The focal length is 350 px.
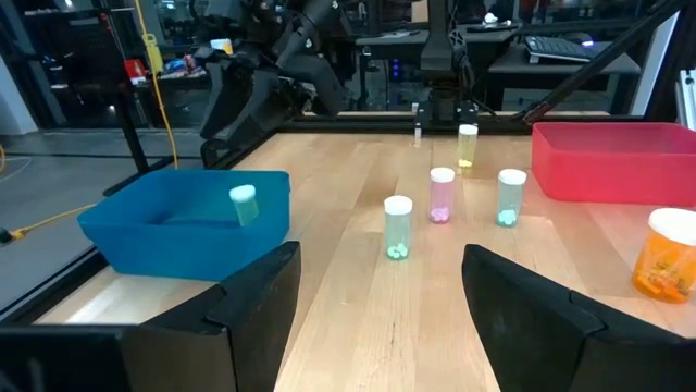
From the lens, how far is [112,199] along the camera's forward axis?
1.223ft

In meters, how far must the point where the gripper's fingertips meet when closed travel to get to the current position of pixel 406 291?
0.223

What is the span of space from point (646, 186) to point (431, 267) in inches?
11.68

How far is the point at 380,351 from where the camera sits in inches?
10.30

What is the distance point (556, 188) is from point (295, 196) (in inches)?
13.70

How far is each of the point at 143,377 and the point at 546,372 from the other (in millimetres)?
69

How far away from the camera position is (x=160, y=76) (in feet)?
7.548

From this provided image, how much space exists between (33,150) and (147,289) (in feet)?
14.990

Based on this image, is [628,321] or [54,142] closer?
[628,321]

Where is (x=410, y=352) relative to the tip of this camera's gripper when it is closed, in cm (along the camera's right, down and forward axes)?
(3.4, 9.4, 15.0)

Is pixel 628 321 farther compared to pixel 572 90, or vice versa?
pixel 572 90

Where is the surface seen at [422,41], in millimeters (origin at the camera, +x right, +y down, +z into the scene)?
(237, -523, 1165)

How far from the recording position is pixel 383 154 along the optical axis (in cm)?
64.0

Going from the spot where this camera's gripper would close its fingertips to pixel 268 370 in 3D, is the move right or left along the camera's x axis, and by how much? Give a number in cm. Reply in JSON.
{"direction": "left", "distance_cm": 2.9}

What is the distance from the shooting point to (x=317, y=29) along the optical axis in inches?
14.61

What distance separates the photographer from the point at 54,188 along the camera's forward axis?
274.0 cm

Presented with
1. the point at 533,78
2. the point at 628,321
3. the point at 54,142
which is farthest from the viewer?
the point at 54,142

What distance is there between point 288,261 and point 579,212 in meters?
0.445

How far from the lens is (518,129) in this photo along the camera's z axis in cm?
70.7

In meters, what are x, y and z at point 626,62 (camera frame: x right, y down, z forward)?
(0.796, -0.394, 1.005)

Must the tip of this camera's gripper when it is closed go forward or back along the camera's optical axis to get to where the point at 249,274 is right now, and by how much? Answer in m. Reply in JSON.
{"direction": "back", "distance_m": 0.028}

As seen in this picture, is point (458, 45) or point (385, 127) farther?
point (385, 127)

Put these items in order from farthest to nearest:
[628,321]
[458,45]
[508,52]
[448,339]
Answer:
[508,52] > [458,45] > [448,339] > [628,321]

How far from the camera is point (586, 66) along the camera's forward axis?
63.6 centimetres

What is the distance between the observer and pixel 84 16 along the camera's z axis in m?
2.147

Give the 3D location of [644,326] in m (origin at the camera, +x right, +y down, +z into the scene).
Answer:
(0.051, 0.022, 0.060)

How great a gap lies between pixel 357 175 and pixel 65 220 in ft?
8.380
